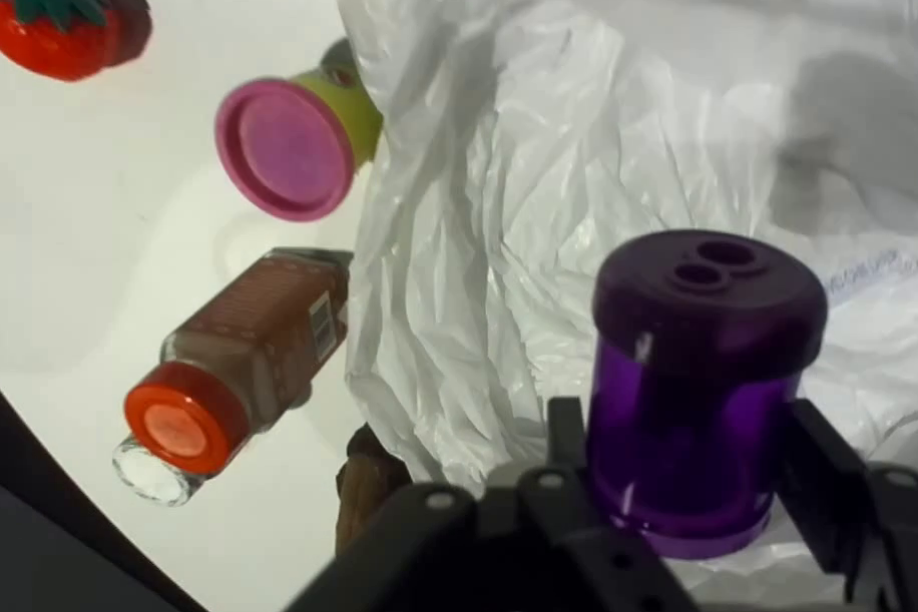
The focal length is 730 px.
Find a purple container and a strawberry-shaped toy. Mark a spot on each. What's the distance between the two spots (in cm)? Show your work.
Purple container: pixel (684, 430), depth ≈ 13.7 cm
Strawberry-shaped toy: pixel (53, 37), depth ≈ 27.5 cm
Gap across the image ≈ 24.8 cm
Depth gap = 27.5 − 13.7 = 13.8 cm
Distance = √(gap across the image² + depth gap²) = √(24.8² + 13.8²) = 28.4 cm
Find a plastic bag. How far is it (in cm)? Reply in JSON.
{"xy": [565, 127], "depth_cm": 27.1}
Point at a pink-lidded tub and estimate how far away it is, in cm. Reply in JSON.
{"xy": [290, 147], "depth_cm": 26.2}
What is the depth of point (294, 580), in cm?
52.8
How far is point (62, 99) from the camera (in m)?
0.34
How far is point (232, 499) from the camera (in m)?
0.49
